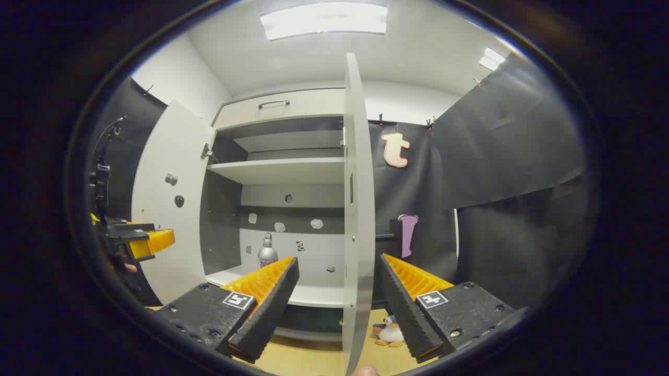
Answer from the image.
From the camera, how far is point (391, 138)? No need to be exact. 1056 millimetres.
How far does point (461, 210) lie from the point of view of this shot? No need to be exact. 737 millimetres.
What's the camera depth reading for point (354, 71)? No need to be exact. 193 millimetres.
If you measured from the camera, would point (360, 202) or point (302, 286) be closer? Point (360, 202).
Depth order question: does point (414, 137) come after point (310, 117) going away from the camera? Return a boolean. True
